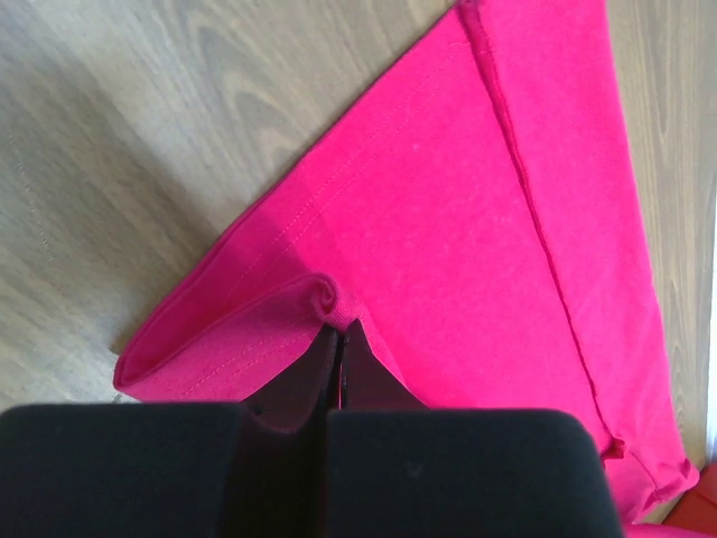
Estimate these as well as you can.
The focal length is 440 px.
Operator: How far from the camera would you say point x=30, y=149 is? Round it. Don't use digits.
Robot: five inches
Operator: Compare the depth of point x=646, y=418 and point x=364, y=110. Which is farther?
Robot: point x=646, y=418
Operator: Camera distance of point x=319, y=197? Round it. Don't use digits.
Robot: seven inches
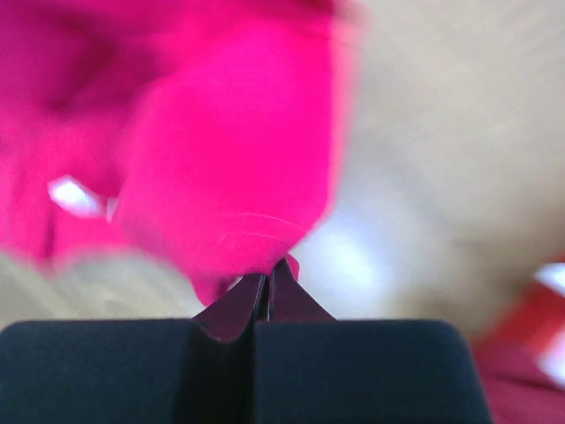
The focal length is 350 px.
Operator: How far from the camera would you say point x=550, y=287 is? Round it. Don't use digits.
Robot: twelve inches
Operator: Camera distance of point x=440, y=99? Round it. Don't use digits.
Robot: twelve inches
